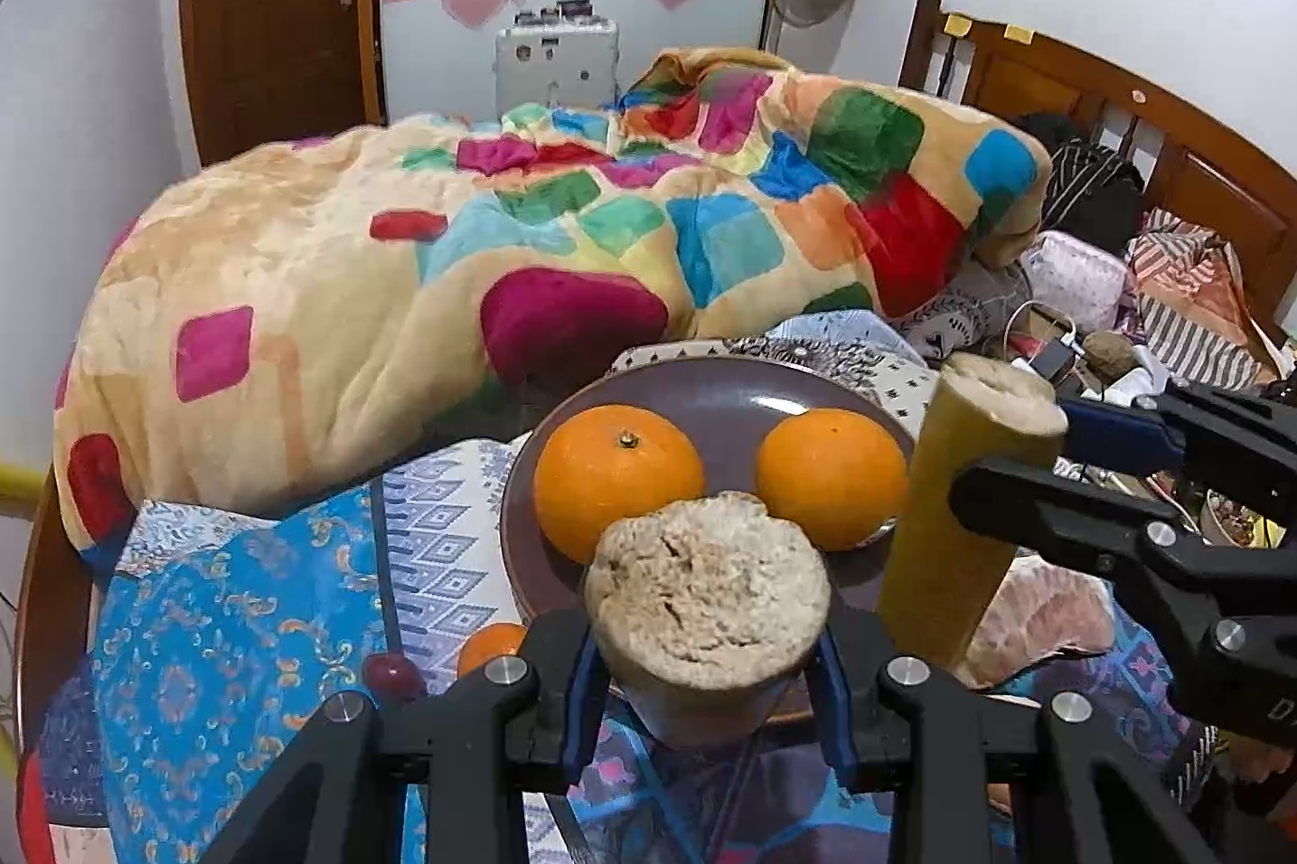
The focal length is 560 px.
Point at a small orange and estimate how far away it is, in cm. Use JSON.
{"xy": [615, 464], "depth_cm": 19.2}
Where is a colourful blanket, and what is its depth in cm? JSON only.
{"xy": [313, 308], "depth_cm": 37.3}
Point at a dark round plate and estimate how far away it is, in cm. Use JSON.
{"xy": [725, 402], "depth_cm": 28.8}
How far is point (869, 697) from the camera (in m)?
0.074
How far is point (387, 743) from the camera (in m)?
0.060
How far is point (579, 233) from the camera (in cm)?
50.2
